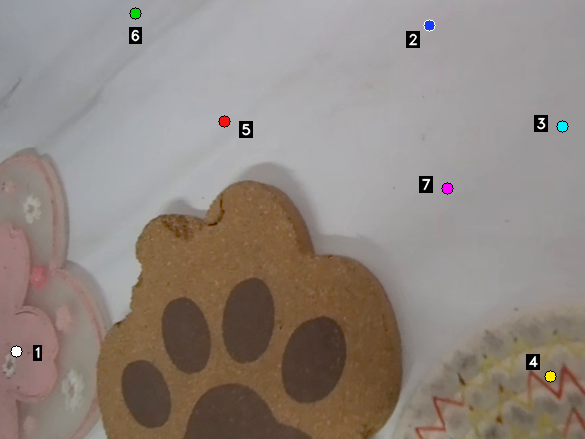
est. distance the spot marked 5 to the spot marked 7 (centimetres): 8
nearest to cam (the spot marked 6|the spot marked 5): spot marked 5
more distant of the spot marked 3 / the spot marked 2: spot marked 2
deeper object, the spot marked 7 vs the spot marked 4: spot marked 7
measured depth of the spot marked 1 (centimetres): 23
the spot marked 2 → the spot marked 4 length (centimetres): 9
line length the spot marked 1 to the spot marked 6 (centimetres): 14
